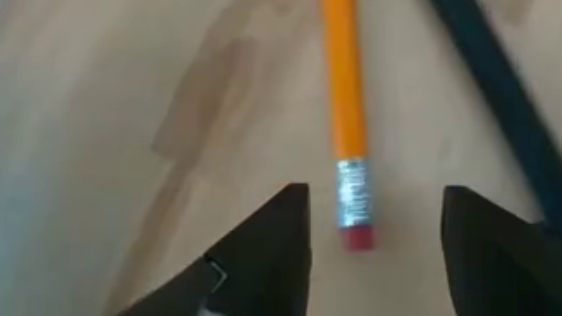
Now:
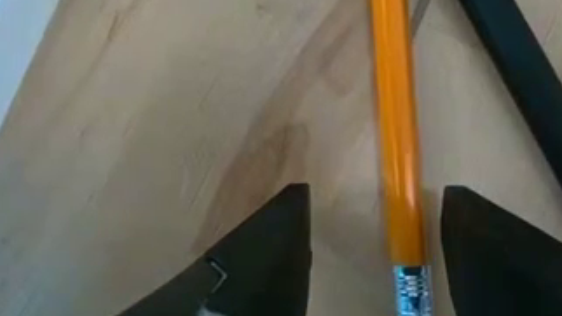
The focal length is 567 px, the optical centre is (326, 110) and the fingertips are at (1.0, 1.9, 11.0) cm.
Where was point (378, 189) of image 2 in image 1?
[322, 99]
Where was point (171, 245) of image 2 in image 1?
[132, 144]
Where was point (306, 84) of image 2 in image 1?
[253, 5]
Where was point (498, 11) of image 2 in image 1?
out of view
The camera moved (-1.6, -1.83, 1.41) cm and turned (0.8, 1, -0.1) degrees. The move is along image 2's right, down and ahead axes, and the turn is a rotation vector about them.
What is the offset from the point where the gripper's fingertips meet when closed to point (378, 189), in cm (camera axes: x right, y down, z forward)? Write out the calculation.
Same point in image 1: (322, 99)
Lens distortion: small
Corrected for the turn = (322, 99) rotated by (-0.8, -1, 0.1) degrees = (312, 107)
Parallax in y = 107 − 189 = -82 px
Pixels from centre = 107 − 110 = -3 px
Depth = (focal length × move down − pixels from centre × move ahead) / parallax = (567 × (-1.83) − (-3) × 1.41) / (-82) = (-1037.61 − (-4.23)) / (-82) = -1033.38 / (-82) = 12.6 cm
Right of the camera = (x − centre x) × depth / focal length = (378 − 326) × 12.6 / 567 = 1.2 cm
Down from the camera = (y − centre y) × depth / focal length = (189 − 110) × 12.6 / 567 = 1.8 cm
Offset = (right, down, depth) − fingertips = (1.2, 1.8, 12.6) − (1.0, 1.9, 11.0) = (0.2, -0.1, 1.6) cm
Between the fingers? no
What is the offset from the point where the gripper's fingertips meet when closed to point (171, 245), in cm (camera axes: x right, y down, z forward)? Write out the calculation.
Same point in image 1: (132, 144)
Lens distortion: small
Corrected for the turn = (132, 144) rotated by (-0.8, -1, 0.1) degrees = (121, 152)
Parallax in y = 152 − 245 = -93 px
Pixels from centre = 152 − 110 = 42 px
Depth = (focal length × move down − pixels from centre × move ahead) / parallax = (567 × (-1.83) − 42 × 1.41) / (-93) = (-1037.61 − 59.22) / (-93) = -1096.83 / (-93) = 11.8 cm
Right of the camera = (x − centre x) × depth / focal length = (171 − 326) × 11.8 / 567 = -3.2 cm
Down from the camera = (y − centre y) × depth / focal length = (245 − 110) × 11.8 / 567 = 2.8 cm
Offset = (right, down, depth) − fingertips = (-3.2, 2.8, 11.8) − (1.0, 1.9, 11.0) = (-4.2, 0.9, 0.8) cm
Between the fingers? maybe
